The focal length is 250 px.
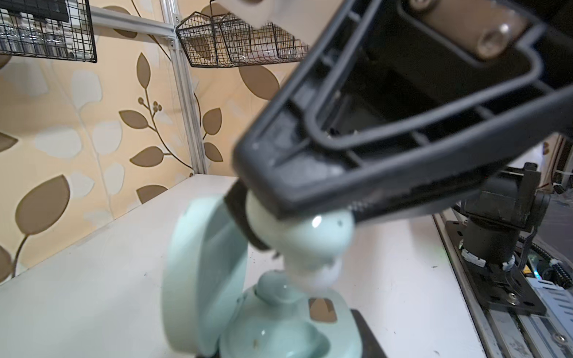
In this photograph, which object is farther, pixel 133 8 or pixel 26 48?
pixel 133 8

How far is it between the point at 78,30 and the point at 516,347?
0.702 metres

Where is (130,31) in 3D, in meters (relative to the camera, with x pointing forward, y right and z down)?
(0.634, -0.394, -0.349)

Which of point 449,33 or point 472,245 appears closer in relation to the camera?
point 449,33

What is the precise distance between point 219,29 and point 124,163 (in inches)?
16.56

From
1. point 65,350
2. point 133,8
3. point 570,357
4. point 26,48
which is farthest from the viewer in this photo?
point 133,8

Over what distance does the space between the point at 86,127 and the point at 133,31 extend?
265mm

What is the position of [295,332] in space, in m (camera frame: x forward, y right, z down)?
(0.067, 0.003, 0.040)

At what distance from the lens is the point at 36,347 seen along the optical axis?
0.305 m

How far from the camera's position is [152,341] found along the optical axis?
0.300 metres

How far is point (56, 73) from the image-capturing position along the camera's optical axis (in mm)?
501

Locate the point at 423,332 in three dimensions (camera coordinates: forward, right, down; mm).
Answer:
(286, 165, 173)

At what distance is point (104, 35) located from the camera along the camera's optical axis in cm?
58.2

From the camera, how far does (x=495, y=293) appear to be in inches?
12.38

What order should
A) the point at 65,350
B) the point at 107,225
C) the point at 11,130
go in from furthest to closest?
the point at 107,225 → the point at 11,130 → the point at 65,350

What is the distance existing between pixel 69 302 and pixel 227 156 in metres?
0.570

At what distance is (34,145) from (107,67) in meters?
0.228

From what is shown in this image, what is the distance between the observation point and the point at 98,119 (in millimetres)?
577

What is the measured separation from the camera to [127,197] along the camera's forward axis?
2.131 feet

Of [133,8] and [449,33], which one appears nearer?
[449,33]

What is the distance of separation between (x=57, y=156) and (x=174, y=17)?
0.486 metres

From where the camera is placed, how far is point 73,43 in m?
0.381

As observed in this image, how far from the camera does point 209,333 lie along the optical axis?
0.205 ft
